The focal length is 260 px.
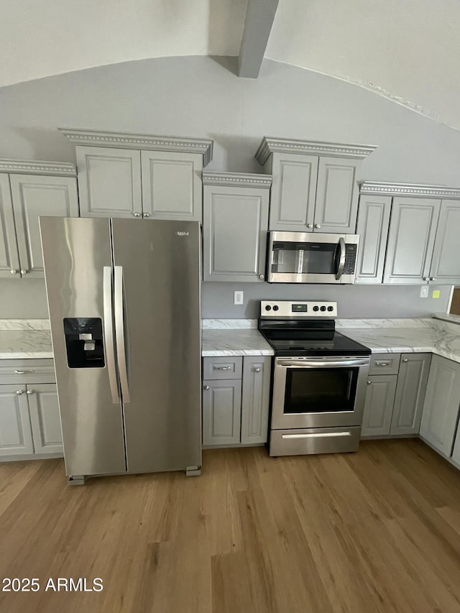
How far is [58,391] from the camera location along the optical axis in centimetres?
170

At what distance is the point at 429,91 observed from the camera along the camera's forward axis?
7.61 ft

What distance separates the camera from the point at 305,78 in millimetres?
2328

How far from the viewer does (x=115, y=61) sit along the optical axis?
2125 mm

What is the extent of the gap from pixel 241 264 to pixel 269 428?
135 centimetres

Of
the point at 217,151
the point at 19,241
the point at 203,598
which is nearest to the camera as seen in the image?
the point at 203,598

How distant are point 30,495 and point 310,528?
1.84 m

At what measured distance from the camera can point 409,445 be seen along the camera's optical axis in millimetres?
2369

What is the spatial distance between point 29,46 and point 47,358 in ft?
7.37

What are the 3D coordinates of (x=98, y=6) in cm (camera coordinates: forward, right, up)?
(174, -87, 198)

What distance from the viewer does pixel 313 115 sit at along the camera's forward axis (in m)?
2.39

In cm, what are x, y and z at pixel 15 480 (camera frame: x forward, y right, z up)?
(190, -154, -125)

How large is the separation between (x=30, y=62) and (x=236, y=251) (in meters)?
2.10

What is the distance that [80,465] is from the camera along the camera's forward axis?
6.00 feet

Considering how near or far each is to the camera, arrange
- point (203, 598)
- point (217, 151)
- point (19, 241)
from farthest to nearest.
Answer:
point (217, 151) → point (19, 241) → point (203, 598)

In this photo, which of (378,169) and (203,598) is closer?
(203,598)

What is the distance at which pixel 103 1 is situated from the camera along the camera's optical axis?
172 centimetres

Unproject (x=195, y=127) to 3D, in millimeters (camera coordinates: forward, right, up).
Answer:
(2279, -300, 1543)

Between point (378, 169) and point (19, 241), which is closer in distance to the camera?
point (19, 241)

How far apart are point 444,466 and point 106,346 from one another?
2.75 m

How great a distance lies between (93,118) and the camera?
219 centimetres

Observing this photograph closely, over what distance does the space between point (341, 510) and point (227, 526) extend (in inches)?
29.7

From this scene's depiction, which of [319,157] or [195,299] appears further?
[319,157]
